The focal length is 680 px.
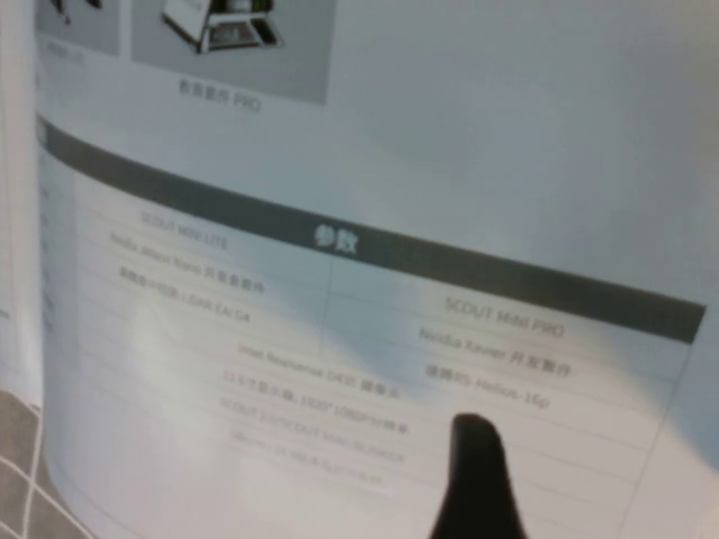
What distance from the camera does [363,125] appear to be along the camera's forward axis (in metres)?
0.139

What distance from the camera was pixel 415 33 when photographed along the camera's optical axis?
0.129 meters

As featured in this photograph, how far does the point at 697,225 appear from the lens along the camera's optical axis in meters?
0.122

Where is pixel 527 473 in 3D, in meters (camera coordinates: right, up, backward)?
(0.037, -0.042, -0.151)

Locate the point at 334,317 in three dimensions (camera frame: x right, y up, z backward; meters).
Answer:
(-0.005, -0.008, -0.156)

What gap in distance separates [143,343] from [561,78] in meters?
0.125

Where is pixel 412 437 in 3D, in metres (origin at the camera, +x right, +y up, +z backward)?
(0.013, -0.036, -0.159)

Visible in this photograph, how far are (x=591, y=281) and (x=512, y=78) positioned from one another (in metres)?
0.041

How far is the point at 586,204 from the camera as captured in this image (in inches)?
5.04

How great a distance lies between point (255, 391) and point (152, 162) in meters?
0.062

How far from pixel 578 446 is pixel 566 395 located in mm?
12

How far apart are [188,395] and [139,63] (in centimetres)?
8.5

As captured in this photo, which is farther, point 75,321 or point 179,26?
point 75,321

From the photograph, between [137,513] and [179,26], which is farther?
[137,513]

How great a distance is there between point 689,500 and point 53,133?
17.5 centimetres

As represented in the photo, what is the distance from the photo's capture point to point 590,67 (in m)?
0.121

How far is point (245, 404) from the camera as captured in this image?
17.7cm

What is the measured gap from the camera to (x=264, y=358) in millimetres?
169

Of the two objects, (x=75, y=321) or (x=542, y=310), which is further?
(x=75, y=321)

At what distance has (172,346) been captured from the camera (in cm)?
18.1

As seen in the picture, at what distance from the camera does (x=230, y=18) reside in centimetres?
14.3
